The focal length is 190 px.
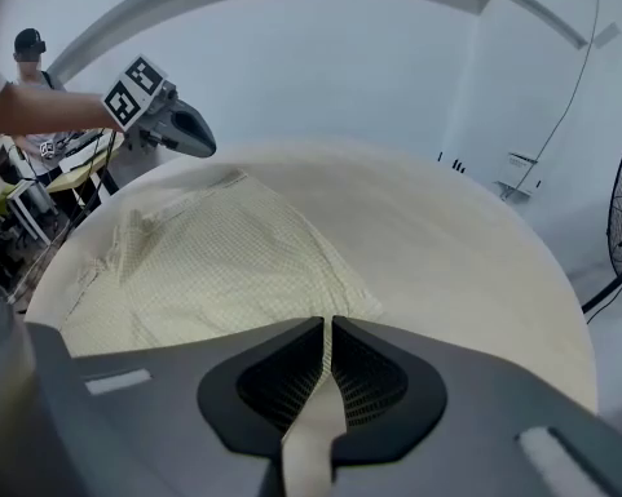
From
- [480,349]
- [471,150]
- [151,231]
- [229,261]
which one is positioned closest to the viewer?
[480,349]

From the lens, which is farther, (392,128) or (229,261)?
(392,128)

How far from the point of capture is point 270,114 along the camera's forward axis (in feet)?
2.758

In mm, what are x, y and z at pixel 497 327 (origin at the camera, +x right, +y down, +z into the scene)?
(207, 98, 162)

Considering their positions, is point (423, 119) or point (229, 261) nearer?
point (229, 261)

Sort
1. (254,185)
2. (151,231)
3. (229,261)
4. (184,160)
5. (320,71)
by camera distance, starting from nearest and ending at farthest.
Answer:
1. (229,261)
2. (151,231)
3. (254,185)
4. (184,160)
5. (320,71)

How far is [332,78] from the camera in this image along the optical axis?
678 mm

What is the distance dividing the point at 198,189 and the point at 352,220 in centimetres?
30.8

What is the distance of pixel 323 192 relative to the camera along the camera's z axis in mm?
331

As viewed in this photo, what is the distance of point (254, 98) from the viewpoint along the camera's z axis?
781 millimetres

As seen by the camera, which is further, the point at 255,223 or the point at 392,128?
the point at 392,128

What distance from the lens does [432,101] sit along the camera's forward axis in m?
0.678

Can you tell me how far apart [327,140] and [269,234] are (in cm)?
40.3

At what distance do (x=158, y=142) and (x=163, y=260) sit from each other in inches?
7.37

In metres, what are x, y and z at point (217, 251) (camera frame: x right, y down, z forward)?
(-0.124, 0.005, 0.250)

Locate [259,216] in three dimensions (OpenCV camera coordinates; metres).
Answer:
(-0.080, -0.049, 0.293)

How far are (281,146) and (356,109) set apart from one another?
1.867ft

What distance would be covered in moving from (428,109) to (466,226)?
85.3 cm

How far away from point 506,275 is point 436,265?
11.5 cm

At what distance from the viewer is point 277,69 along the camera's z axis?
666 mm

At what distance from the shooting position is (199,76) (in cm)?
68.8

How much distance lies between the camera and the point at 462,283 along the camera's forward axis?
20.3cm

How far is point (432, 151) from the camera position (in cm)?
88.3
